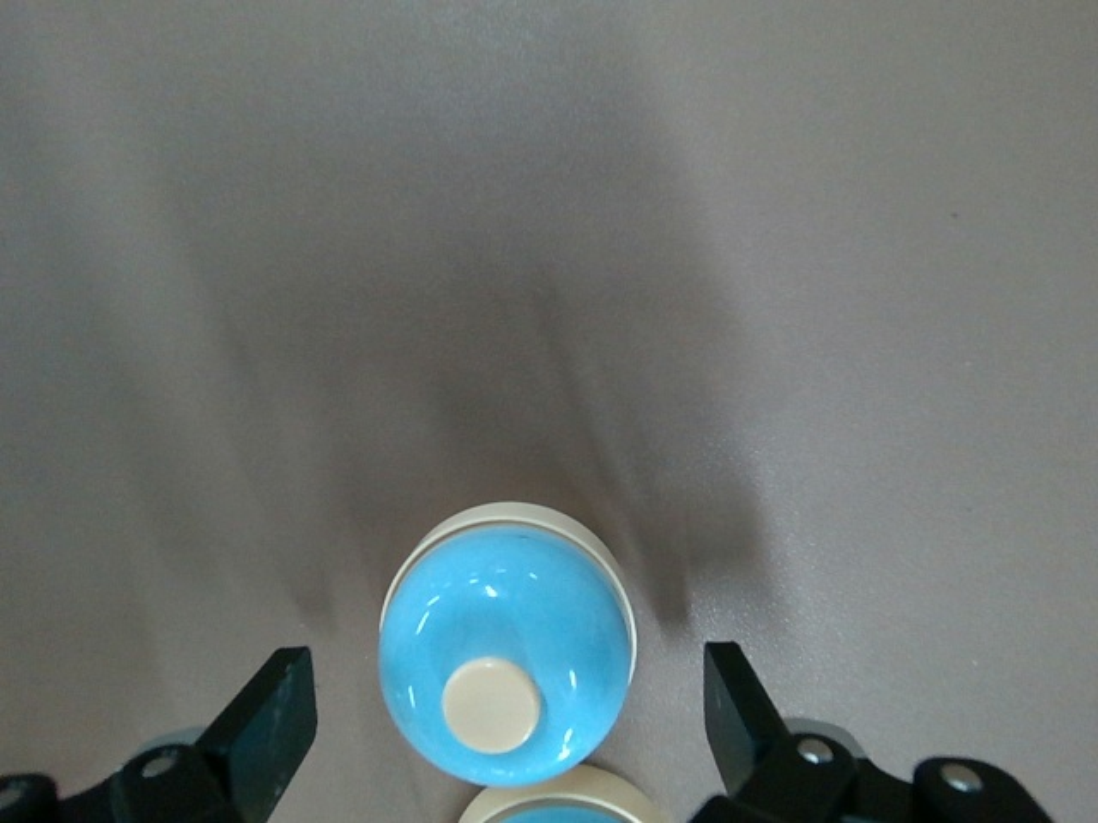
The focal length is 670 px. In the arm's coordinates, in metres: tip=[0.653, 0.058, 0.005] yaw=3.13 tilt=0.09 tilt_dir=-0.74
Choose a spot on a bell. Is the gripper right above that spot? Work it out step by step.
Bell: pixel (506, 652)
Going straight down, the gripper lands at: (509, 655)
Offset right in the image ≈ 0.004 m
Offset up in the image ≈ 0.013 m
Image right, in the arm's axes = (cos(yaw), sin(yaw)) = (cos(3.13), sin(3.13)) = (-1.000, 0.012)
Image up, in the arm's axes = (-sin(yaw), cos(yaw)) = (-0.012, -1.000)
Move = offset right × image right + offset up × image up = 0.004 × (-1.000, 0.012) + 0.013 × (-0.012, -1.000) = (-0.004, -0.013) m
Target = tip + move = (0.653, 0.058) + (-0.004, -0.013) = (0.649, 0.045) m
Length of the move = √((-0.004)² + (-0.013)²) = 0.014 m
Lined up (within 0.02 m)? 0.014 < 0.02, so yes
